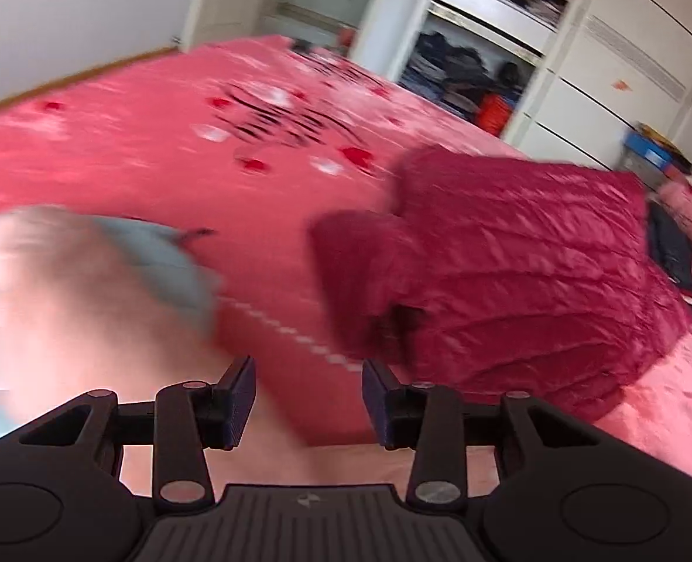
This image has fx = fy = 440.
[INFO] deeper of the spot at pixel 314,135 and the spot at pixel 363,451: spot at pixel 314,135
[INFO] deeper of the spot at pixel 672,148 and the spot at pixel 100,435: spot at pixel 672,148
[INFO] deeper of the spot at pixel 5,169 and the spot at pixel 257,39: spot at pixel 257,39
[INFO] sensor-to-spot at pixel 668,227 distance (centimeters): 98.2
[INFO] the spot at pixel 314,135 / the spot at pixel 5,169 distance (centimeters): 43.8
